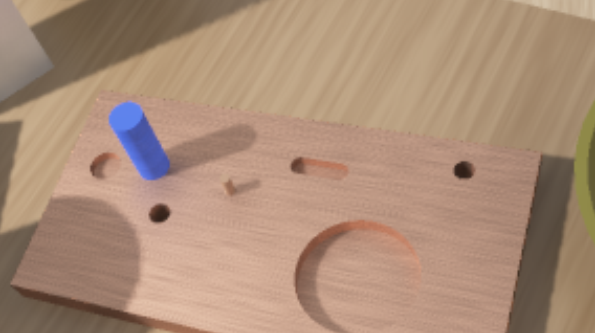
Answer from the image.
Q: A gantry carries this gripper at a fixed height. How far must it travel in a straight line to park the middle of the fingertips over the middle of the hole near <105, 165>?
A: Roughly 9 inches
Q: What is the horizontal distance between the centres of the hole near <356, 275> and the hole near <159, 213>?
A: Roughly 4 inches
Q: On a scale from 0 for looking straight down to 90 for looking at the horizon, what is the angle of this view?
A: Roughly 34 degrees
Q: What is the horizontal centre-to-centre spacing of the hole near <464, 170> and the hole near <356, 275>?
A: Roughly 3 inches
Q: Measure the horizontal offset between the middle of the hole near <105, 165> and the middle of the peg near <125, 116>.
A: Roughly 1 inch
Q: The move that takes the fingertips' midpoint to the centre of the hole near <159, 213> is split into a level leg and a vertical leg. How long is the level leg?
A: Roughly 7 inches
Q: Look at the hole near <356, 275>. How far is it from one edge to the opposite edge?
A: Roughly 2 inches
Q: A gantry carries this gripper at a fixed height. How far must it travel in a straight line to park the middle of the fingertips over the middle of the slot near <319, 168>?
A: Roughly 7 inches
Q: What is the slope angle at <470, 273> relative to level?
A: Roughly 0 degrees
